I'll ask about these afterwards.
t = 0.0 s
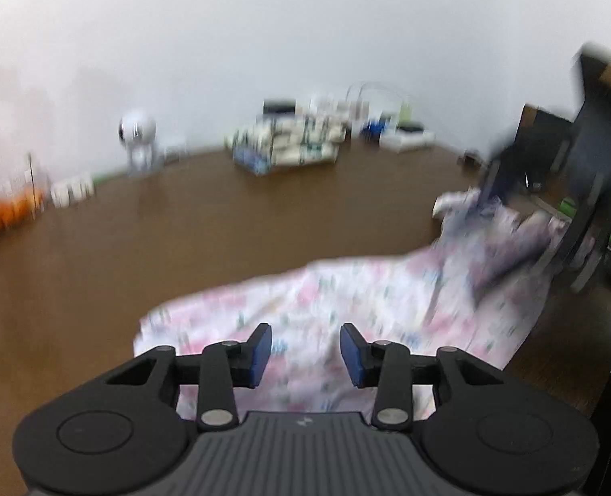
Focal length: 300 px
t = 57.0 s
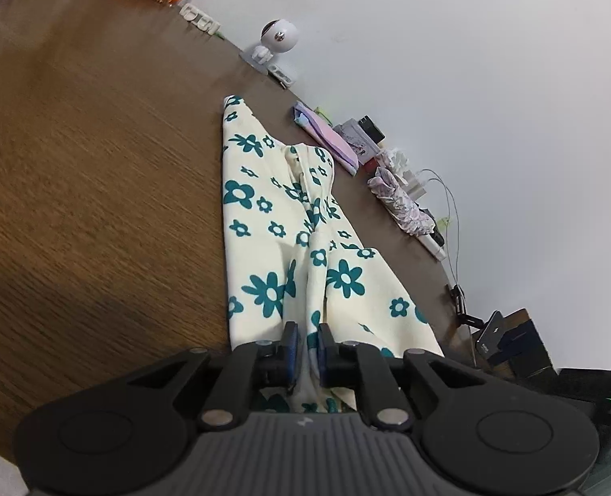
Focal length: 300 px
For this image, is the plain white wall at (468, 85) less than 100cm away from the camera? yes
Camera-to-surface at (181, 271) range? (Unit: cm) 15.0cm
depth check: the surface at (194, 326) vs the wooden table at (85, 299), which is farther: the surface at (194, 326)
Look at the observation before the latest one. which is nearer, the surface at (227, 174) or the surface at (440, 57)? the surface at (227, 174)
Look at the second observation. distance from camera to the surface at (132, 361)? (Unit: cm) 10.1cm
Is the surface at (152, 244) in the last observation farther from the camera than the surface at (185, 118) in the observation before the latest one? no
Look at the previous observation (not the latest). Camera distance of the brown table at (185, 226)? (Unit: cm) 35.7cm
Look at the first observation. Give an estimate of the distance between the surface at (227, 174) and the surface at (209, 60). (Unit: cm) 30.9cm
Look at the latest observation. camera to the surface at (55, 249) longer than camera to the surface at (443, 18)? no
